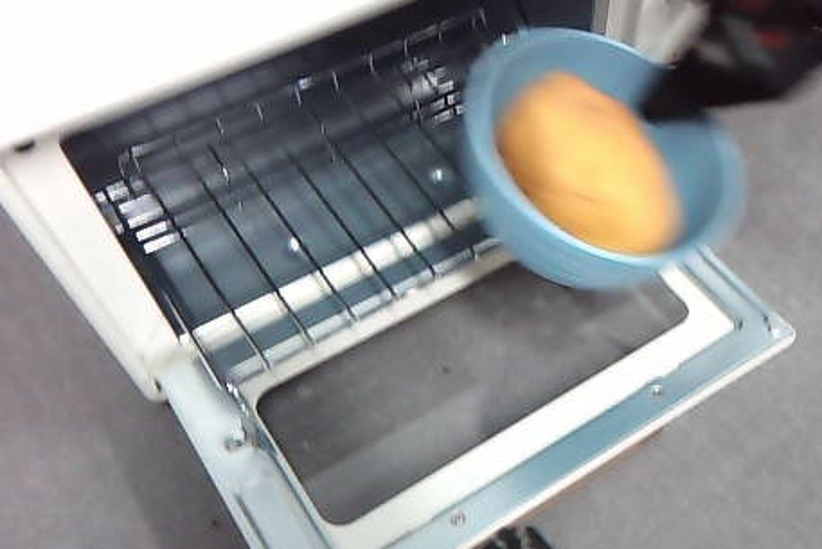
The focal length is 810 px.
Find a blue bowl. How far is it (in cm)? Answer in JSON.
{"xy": [702, 155], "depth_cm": 38.9}
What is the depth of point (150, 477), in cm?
42.9
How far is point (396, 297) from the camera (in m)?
0.452
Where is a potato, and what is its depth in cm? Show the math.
Position in the image: (578, 150)
Edge pixels: (520, 95), (670, 245)
Size in the image = √((670 − 520)² + (245 − 95)²) = 212 px
Actual size ≈ 9.8 cm
Distance = focal length × actual size ÷ size in the image = 810 × 9.8 ÷ 212 = 37.4 cm
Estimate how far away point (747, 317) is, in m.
0.441
